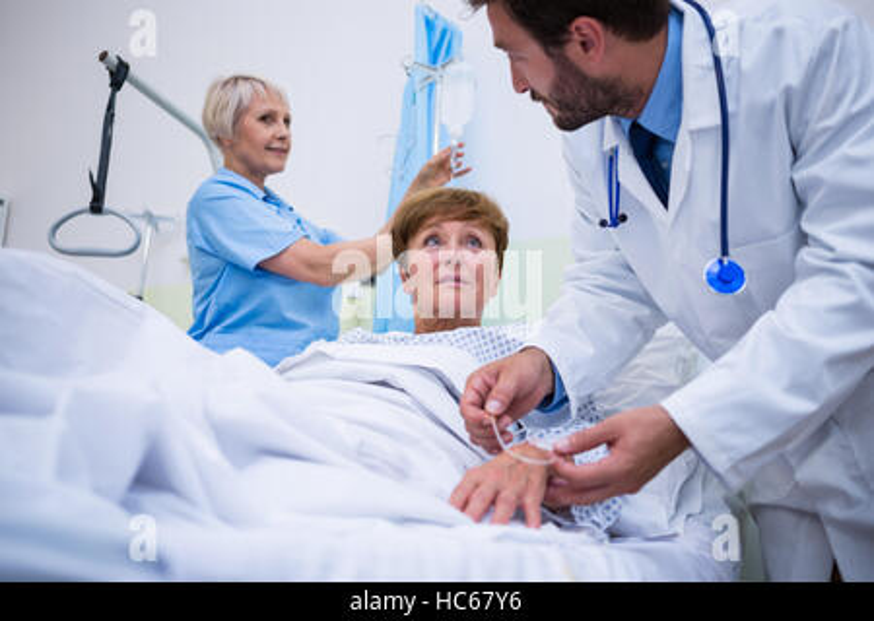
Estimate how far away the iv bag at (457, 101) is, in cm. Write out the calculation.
Edge pixels: (457, 61), (457, 142)
Actual span ≈ 28.0 cm
Apparent span = 142 − 61 = 81 px
Focal length ≈ 650 px
Distance = focal length × actual span ÷ apparent span = 650 × 28.0 ÷ 81 = 224.7 cm
